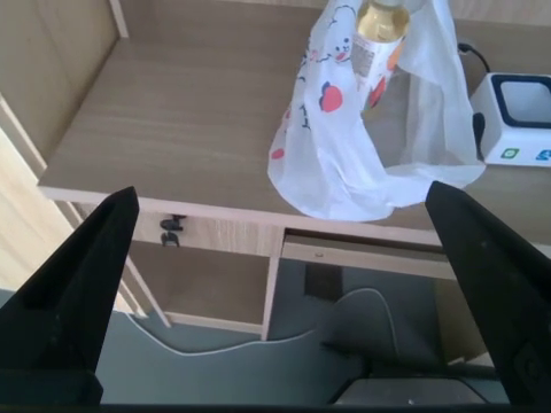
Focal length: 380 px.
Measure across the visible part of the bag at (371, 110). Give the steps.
Physical span ≈ 24.0 cm
Edge pixels: (286, 110), (471, 110)
Span in the image = 471 − 286 = 185 px
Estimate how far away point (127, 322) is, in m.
1.138
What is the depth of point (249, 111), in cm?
57.1
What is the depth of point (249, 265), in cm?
109.2
